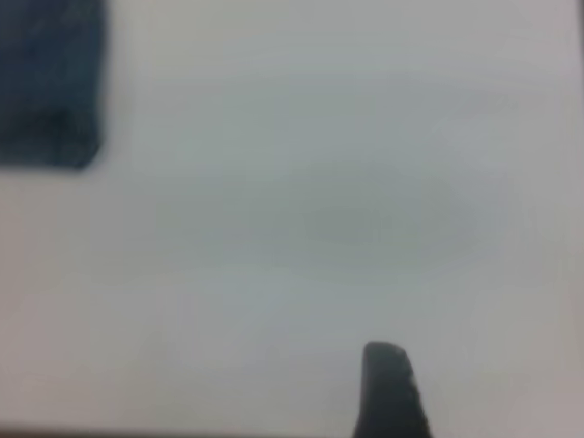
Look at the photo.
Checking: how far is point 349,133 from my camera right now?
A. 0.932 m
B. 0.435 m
B
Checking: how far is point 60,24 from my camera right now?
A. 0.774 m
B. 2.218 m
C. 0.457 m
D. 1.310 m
C
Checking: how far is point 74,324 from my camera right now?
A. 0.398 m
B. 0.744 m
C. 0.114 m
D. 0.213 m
A
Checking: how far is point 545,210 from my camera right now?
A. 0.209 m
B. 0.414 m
B
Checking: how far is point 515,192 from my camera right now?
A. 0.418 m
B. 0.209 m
A
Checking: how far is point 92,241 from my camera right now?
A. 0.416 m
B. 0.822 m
A
